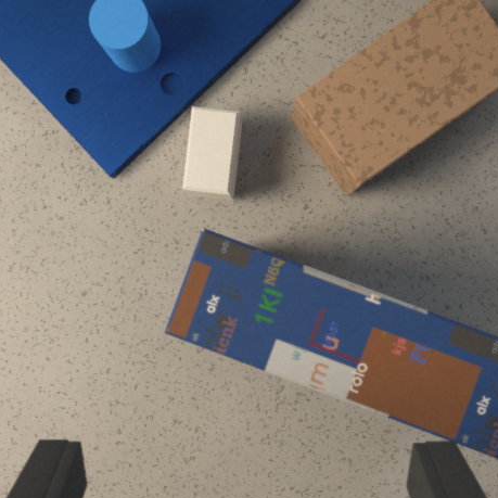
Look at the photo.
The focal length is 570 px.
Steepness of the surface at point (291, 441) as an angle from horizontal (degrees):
0
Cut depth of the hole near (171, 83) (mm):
4
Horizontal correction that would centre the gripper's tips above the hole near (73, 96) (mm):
154
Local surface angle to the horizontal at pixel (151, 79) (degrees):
0
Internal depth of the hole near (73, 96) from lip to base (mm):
6
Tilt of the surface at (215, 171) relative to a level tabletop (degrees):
0
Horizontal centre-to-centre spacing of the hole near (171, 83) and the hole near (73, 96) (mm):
51
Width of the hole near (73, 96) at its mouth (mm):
9
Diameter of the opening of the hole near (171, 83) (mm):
11
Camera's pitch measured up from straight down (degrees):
2
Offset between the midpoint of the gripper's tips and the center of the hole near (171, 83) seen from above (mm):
135
